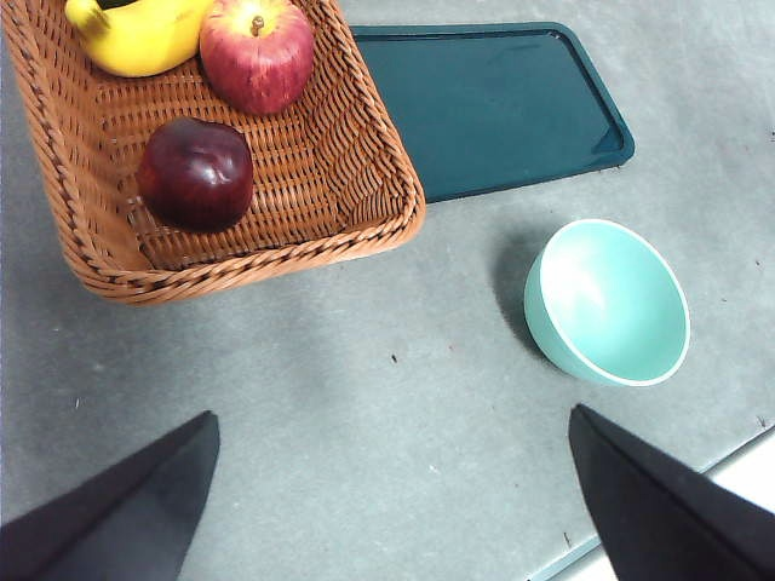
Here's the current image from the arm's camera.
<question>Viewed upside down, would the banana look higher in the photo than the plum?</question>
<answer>no</answer>
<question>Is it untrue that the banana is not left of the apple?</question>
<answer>yes</answer>
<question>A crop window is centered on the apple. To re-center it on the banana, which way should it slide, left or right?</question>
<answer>left</answer>
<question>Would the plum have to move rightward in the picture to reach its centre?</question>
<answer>yes</answer>
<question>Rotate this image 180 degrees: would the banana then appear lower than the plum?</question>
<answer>yes</answer>
